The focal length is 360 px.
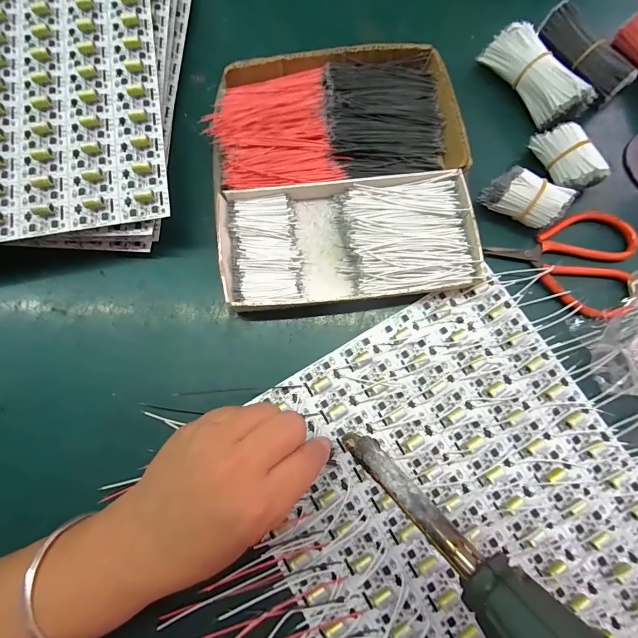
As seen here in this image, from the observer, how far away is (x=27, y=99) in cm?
26.6

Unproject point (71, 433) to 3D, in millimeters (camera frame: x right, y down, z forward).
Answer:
(-179, 83, 257)

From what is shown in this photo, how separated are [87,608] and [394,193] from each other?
1.024 ft

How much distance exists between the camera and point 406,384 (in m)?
0.260

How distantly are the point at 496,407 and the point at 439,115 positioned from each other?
0.231m

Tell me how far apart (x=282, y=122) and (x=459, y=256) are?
17.5 centimetres

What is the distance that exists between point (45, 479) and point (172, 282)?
16.2 centimetres

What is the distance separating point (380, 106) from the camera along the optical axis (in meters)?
0.285

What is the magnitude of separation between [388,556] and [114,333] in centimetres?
25.0

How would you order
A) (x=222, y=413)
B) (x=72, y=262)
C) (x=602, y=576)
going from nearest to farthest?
(x=222, y=413) < (x=602, y=576) < (x=72, y=262)

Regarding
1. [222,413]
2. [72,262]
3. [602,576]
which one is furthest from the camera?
[72,262]

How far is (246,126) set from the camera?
282 mm

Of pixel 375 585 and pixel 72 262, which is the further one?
pixel 72 262

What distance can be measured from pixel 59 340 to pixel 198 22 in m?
0.303

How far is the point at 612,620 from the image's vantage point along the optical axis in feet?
0.736

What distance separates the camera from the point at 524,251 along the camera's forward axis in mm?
277

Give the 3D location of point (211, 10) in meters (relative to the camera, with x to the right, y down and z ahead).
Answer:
(-0.099, -0.283, 0.325)

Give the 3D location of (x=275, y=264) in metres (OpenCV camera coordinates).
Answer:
(-0.033, -0.041, 0.267)

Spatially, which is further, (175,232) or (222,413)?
(175,232)

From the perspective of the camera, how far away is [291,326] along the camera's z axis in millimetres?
272

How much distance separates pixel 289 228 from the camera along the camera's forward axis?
0.905ft

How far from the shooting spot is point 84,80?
268mm

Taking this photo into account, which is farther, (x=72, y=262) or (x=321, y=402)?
(x=72, y=262)
